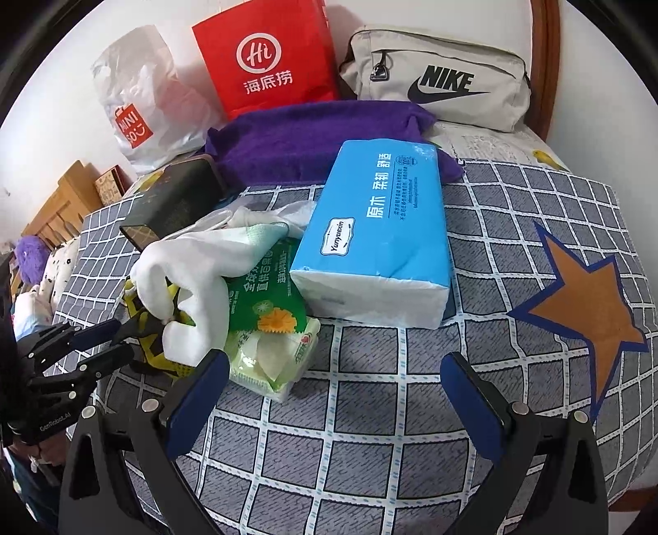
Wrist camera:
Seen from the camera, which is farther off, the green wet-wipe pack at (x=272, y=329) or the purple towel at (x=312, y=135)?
purple towel

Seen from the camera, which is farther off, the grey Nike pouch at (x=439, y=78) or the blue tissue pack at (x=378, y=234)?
grey Nike pouch

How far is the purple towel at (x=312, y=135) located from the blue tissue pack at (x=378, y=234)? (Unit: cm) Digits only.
29.3

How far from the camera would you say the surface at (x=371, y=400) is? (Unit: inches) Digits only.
5.6

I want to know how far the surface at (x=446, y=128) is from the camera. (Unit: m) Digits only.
0.325

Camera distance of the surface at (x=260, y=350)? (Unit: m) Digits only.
0.133

